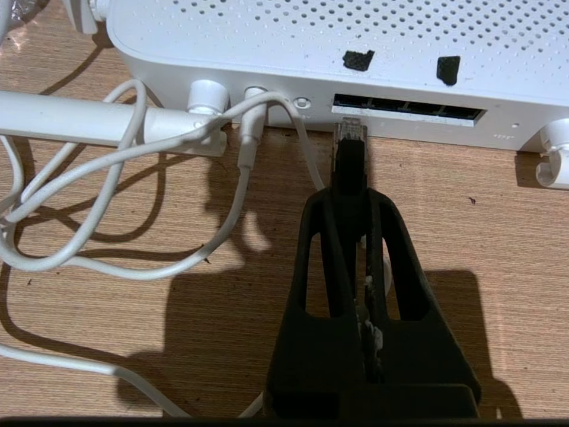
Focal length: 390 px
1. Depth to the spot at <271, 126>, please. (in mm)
158 mm
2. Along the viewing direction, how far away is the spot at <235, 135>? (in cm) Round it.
16 cm
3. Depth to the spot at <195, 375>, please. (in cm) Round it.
13 cm
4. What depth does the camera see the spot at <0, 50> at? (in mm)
171 mm
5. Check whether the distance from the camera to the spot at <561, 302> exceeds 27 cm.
no
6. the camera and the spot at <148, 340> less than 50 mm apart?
no
